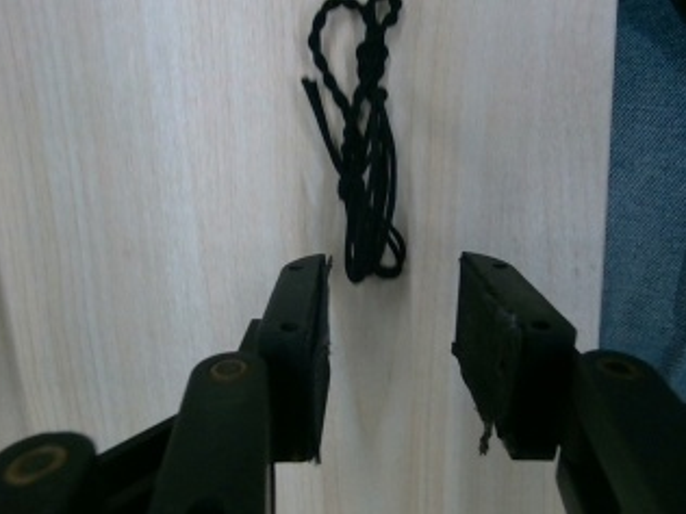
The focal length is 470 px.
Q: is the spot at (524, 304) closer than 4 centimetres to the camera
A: No
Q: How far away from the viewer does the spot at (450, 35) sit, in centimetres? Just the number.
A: 11.7
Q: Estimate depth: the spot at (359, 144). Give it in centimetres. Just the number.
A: 12.1
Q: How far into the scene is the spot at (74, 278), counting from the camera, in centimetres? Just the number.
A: 12.6
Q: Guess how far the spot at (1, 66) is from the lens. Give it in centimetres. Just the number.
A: 11.7
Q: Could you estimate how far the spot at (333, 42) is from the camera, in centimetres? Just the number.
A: 11.7
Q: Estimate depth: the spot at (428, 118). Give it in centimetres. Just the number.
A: 12.0
